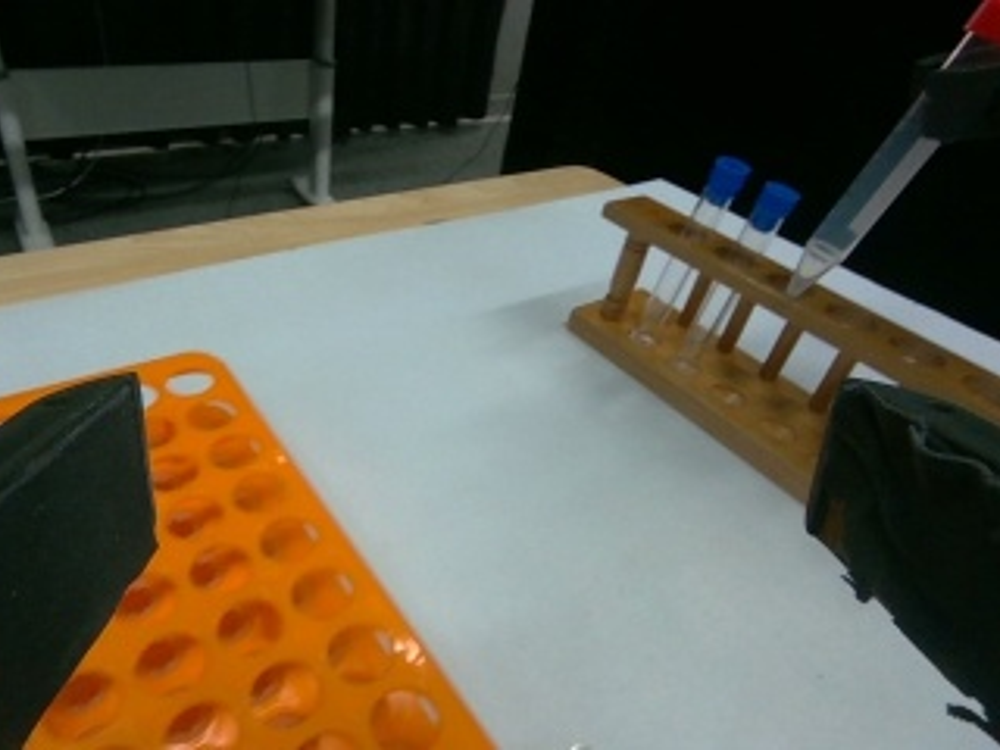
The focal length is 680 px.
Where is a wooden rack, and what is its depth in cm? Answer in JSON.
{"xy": [735, 395], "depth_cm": 36.9}
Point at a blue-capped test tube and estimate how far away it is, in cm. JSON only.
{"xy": [729, 170], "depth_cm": 32.7}
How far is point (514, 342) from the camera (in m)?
0.409
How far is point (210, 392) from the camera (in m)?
0.268
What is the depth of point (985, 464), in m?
0.063
